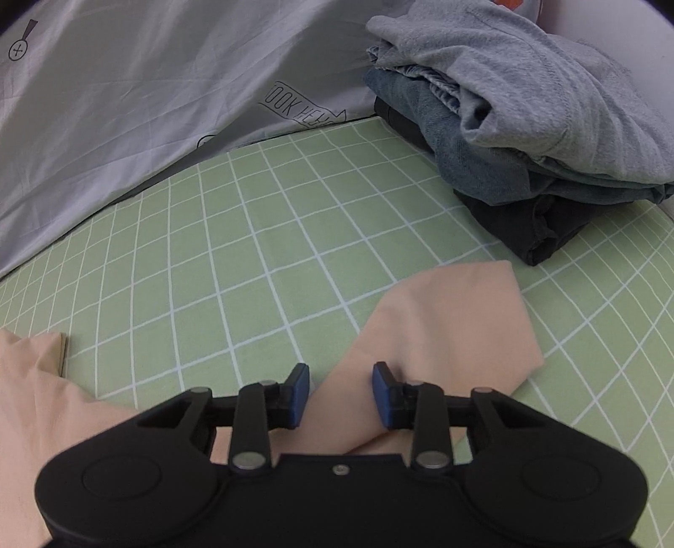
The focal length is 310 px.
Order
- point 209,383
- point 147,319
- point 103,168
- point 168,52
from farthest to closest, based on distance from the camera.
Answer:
point 103,168 > point 168,52 > point 147,319 > point 209,383

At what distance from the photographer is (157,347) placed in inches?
7.28

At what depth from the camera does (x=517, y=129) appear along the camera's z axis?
109mm

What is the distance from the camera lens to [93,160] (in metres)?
0.264

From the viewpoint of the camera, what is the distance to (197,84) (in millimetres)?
265

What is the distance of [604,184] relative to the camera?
0.585 ft

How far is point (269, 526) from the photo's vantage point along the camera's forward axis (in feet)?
0.128

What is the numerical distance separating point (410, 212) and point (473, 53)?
0.142m

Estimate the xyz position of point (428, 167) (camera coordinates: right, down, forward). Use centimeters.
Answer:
(8.4, -12.5, 29.0)

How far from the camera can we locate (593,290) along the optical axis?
19.3cm

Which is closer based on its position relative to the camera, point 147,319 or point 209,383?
point 209,383

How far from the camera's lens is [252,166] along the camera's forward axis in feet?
1.017

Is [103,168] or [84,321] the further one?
[103,168]

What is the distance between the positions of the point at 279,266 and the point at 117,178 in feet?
0.857

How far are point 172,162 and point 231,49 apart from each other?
0.146 meters

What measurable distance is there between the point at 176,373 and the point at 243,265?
9.3 cm

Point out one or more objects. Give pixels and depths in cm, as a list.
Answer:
- wrinkled pale grey sheet (127, 106): 24.5 cm

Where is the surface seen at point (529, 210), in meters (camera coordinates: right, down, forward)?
(0.127, -0.056, 0.184)
